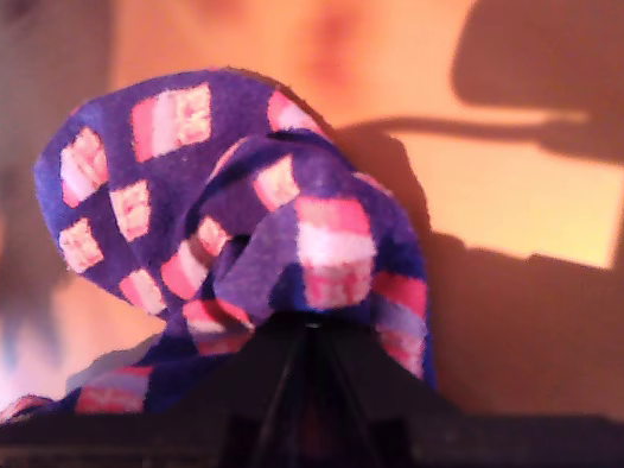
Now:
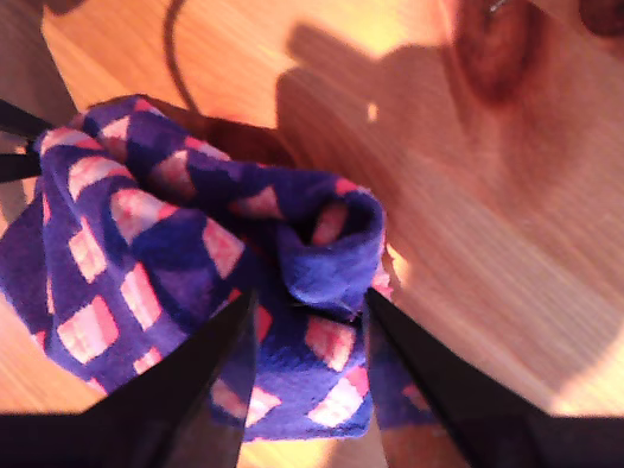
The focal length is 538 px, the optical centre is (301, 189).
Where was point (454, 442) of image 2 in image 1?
on the gripper
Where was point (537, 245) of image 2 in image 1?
out of view
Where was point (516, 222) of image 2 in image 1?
out of view
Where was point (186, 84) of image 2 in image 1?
hidden
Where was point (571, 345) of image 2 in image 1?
out of view
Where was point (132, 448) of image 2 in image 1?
on the gripper
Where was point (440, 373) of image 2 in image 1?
on the gripper
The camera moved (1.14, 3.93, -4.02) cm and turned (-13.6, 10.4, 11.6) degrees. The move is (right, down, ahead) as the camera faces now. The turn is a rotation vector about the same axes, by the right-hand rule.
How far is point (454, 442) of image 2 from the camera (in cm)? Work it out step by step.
Same point in image 1: it moves with the camera, so can't triangulate
Estimated depth ≈ 7.4 cm
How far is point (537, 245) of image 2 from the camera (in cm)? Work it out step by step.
Same point in image 1: out of view, so can't triangulate
Estimated depth ≈ 14.6 cm
